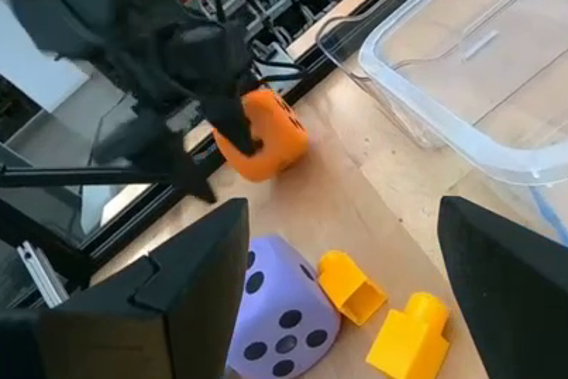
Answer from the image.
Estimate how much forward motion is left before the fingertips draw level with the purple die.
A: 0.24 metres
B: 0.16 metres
B
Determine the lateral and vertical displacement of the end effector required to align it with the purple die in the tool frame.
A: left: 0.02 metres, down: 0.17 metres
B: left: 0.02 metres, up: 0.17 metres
A
